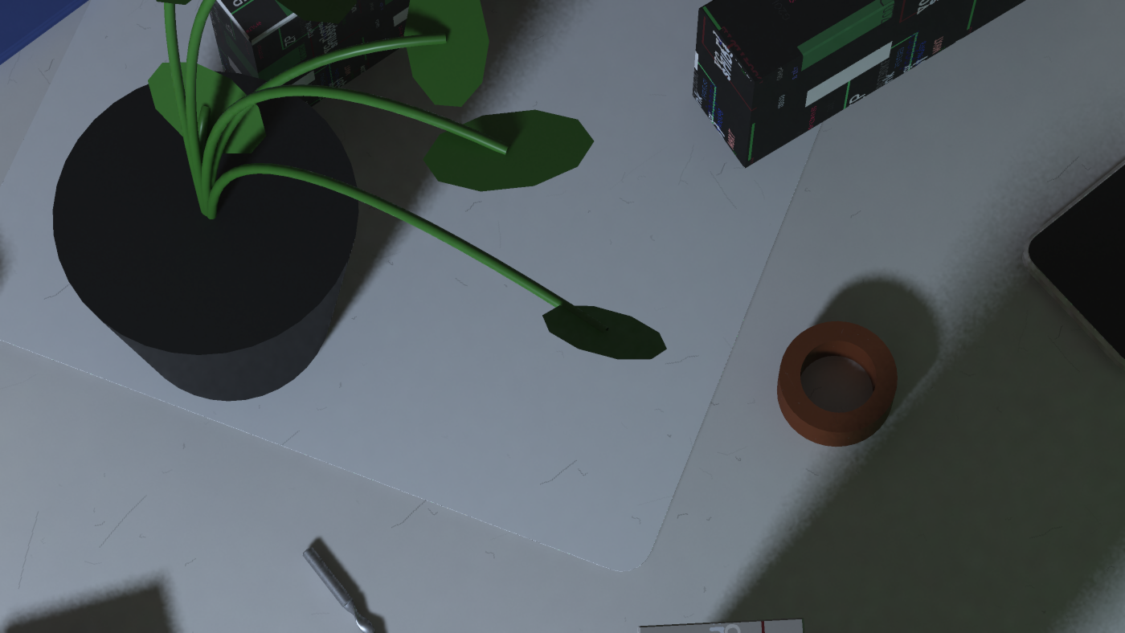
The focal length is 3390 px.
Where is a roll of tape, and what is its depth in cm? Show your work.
Pixel: (852, 349)
Endpoints: (821, 444), (851, 323)
Size in the image = √((851 - 821)² + (444 - 323)²) = 125 px
True size ≈ 5.3 cm
Distance = focal length × true size / size in the image = 3390 × 5.3 / 125 = 143.7 cm
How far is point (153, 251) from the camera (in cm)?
134.2
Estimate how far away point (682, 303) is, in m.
1.450
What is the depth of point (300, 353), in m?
1.398
